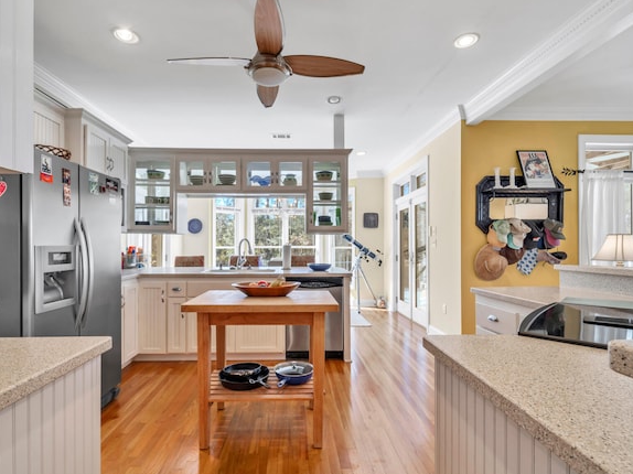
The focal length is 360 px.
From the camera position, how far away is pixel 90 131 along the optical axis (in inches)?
131

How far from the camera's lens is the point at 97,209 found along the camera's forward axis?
2.54m

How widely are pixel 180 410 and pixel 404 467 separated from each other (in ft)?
5.15

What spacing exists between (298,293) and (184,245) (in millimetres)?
5172

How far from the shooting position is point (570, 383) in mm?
775

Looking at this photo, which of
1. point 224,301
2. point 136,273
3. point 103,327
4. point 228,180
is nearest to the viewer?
point 224,301

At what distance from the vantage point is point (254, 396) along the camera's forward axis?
2.11 m

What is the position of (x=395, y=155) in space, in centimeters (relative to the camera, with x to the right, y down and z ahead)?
(134, -138, 619)

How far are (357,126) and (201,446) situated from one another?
154 inches

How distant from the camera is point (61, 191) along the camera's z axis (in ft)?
7.12

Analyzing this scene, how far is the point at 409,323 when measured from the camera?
18.1 feet

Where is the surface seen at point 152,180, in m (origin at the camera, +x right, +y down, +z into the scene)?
(-1.90, -0.66, 4.16)

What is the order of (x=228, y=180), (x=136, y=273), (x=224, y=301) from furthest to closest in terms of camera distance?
(x=228, y=180), (x=136, y=273), (x=224, y=301)

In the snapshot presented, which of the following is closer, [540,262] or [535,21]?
[535,21]

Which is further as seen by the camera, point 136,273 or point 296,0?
point 136,273

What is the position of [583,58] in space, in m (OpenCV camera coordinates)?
(2.17, -1.44, 2.99)

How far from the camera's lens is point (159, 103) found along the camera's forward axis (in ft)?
12.6

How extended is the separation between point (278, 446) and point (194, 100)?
334 cm

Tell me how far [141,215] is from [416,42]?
337cm

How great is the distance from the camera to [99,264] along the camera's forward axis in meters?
2.55

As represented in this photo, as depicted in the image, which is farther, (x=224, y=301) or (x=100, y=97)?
(x=100, y=97)

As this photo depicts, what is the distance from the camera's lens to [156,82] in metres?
3.36

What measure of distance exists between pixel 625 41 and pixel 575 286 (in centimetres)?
196
